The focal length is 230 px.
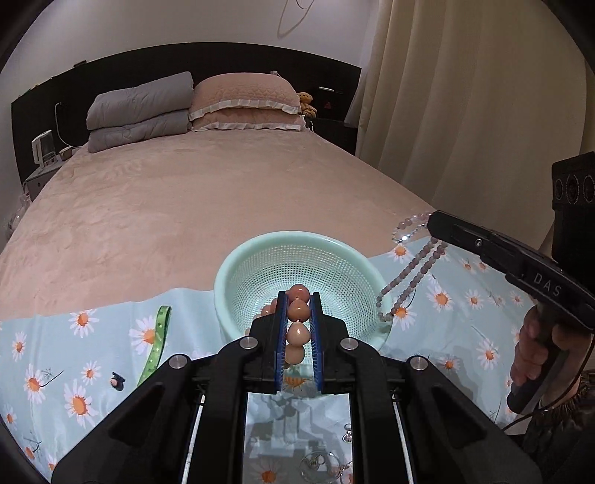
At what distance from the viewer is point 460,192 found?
3.129 ft

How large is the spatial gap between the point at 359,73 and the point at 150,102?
1.65 meters

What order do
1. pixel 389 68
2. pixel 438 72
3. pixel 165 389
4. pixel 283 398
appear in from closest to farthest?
pixel 165 389
pixel 283 398
pixel 438 72
pixel 389 68

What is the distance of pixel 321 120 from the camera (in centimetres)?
149.6

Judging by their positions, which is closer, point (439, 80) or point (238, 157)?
point (238, 157)

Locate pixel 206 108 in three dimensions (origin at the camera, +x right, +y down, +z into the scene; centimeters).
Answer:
(-49.3, -72.4, 101.9)

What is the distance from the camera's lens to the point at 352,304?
1.037 ft

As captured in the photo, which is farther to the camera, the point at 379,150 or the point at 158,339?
the point at 379,150

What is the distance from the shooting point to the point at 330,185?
0.67 metres

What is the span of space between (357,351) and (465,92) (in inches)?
53.42

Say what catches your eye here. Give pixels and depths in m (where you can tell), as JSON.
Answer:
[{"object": "daisy-print cloth", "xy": [464, 298], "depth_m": 0.362}, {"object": "beige bed", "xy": [185, 194], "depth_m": 0.507}, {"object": "green ribbon", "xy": [158, 339], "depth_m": 0.226}, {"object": "folded grey quilt", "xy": [137, 111], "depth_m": 0.807}, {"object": "orange bead bracelet", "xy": [297, 311]}, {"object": "mint green mesh basket", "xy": [238, 260]}]

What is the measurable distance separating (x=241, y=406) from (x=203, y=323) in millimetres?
237

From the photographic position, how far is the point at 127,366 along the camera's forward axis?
18.9cm

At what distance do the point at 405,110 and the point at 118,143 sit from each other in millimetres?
1671

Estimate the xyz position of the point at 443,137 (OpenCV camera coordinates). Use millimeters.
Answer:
(811, -582, 989)

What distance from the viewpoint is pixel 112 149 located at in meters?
0.78

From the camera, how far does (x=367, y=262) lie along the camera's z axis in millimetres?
303

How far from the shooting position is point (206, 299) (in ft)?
0.96
